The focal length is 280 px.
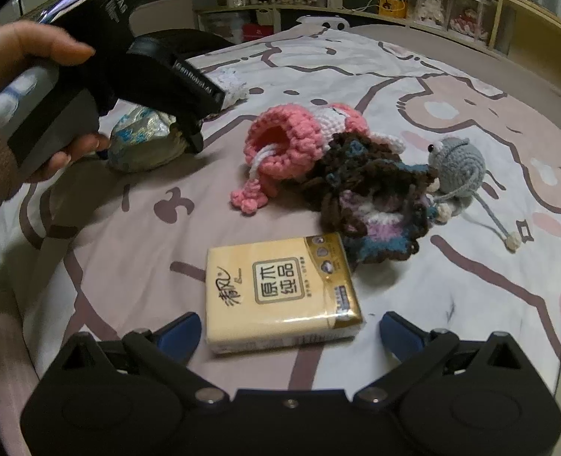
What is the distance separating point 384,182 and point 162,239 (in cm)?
14.6

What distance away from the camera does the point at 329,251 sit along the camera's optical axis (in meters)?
0.144

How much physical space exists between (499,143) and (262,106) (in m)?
0.306

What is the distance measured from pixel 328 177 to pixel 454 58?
737 mm

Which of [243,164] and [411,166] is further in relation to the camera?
[243,164]

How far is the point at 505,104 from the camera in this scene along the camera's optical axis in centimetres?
35.2

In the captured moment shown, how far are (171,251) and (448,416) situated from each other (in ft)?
0.554

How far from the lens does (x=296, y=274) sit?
0.443 ft

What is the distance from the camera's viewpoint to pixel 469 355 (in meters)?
0.068

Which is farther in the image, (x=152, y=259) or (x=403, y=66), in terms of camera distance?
(x=403, y=66)

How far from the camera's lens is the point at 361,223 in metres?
0.152

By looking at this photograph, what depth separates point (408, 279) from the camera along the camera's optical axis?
0.515 ft

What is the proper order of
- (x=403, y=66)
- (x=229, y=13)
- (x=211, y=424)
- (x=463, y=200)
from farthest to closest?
1. (x=229, y=13)
2. (x=403, y=66)
3. (x=463, y=200)
4. (x=211, y=424)

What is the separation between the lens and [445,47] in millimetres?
624

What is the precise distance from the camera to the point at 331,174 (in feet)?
0.557

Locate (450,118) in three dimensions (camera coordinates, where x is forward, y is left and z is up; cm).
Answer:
(29.9, -22.2, 15.1)

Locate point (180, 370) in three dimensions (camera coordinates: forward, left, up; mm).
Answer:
(63, 27, -37)

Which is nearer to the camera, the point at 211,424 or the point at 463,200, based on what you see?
the point at 211,424

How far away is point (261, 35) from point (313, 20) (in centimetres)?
53.6

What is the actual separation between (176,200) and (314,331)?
0.140 meters

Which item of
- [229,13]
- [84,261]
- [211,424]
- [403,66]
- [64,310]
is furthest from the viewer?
[229,13]

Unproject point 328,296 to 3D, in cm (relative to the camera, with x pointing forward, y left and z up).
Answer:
(12.7, -2.3, -3.2)

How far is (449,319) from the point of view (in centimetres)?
13.7
